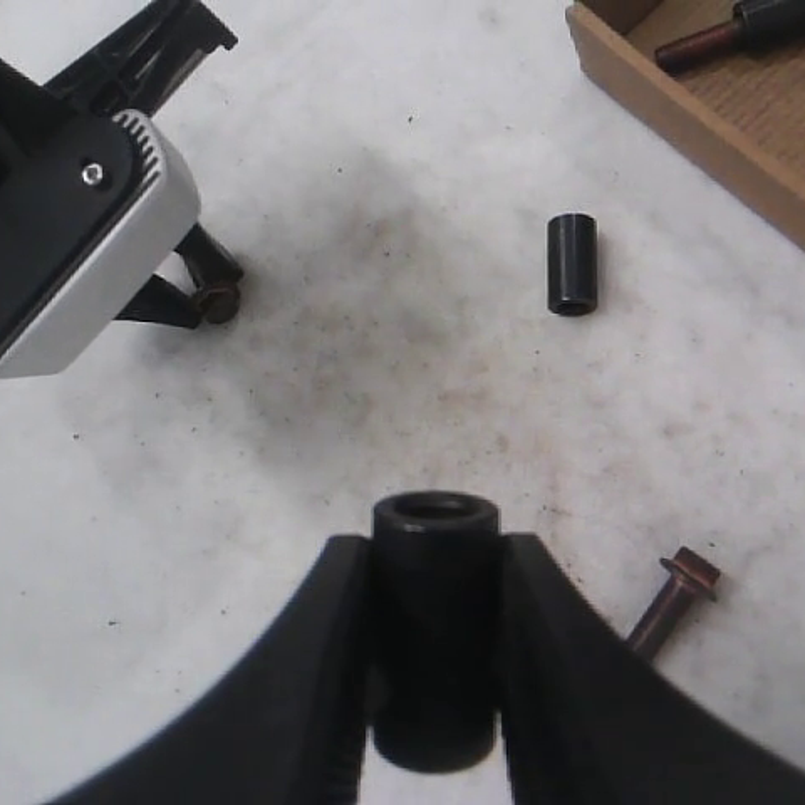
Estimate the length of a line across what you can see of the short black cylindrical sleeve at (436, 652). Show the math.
Real span ≈ 3.8 cm
Edges: (436, 492), (436, 772)
Span in the image = 772 − 492 = 280 px
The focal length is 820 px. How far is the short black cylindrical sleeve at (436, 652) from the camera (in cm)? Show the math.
Distance from the camera = focal length × real span / span in the image = 820 × 3.8 / 280 = 11.1 cm
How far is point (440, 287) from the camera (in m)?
0.319
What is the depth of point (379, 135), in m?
0.345
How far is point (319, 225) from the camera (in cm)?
34.1
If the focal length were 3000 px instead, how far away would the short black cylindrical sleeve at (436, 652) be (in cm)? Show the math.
Distance from the camera = focal length × real span / span in the image = 3000 × 3.8 / 280 = 40.7 cm
